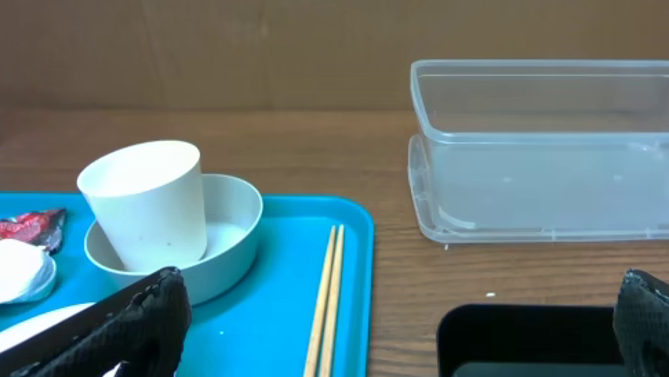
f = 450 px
Input: Looking at the picture, is the bowl seen at [233, 200] to the right or to the left of the fingertips?
a) left
b) right
Output: a
Input: If the robot moves its gripper to the left, does the gripper head toward the cup?
a) Yes
b) No
Output: a
